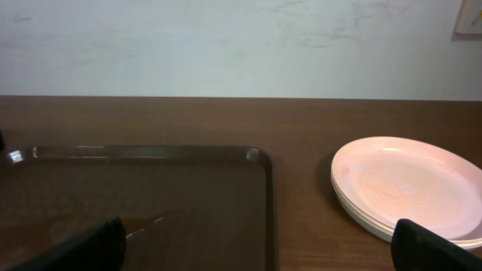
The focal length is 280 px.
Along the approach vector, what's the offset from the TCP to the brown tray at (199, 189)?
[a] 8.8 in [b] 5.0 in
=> [a]
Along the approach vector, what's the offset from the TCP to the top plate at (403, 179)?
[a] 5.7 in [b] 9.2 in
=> [b]
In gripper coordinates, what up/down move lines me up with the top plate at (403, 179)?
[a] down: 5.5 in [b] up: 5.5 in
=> [a]
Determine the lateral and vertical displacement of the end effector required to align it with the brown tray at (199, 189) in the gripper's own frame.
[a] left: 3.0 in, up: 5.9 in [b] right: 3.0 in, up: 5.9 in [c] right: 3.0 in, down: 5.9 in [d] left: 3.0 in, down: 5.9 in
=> [d]
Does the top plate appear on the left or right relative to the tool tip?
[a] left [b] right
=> [b]
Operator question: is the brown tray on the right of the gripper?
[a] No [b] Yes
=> [a]
